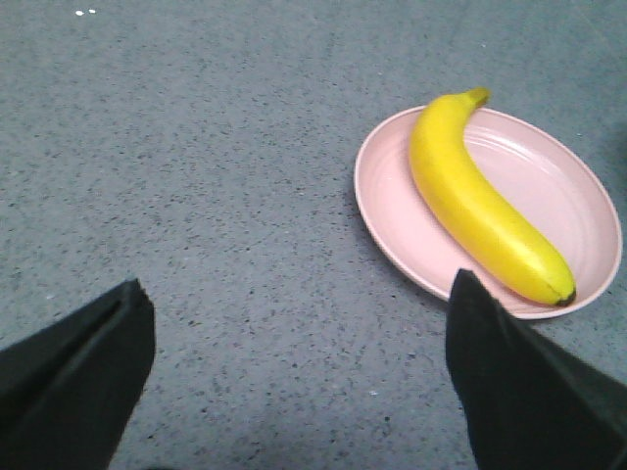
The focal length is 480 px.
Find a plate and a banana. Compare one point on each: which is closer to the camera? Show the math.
Plate: pixel (539, 175), depth ≈ 40.1 cm
Banana: pixel (462, 200), depth ≈ 33.1 cm
Compare the depths: 33.1 < 40.1
Closer: banana
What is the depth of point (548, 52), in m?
0.54
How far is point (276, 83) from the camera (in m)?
0.45
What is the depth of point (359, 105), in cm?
44.5
